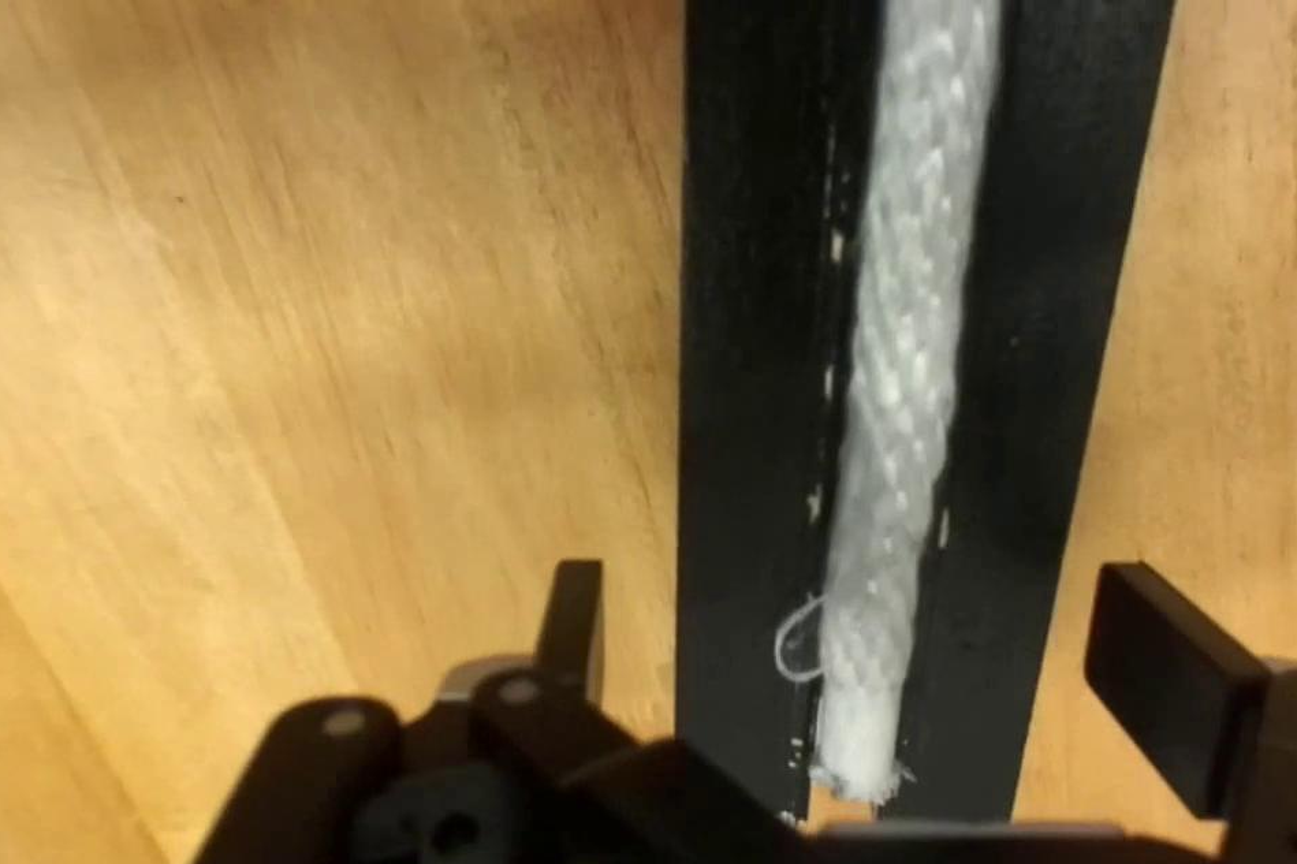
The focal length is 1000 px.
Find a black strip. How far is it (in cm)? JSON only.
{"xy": [1085, 45], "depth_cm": 13.8}
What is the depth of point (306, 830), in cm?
9.3
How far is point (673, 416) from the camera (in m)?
0.23
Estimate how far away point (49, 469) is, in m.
0.23
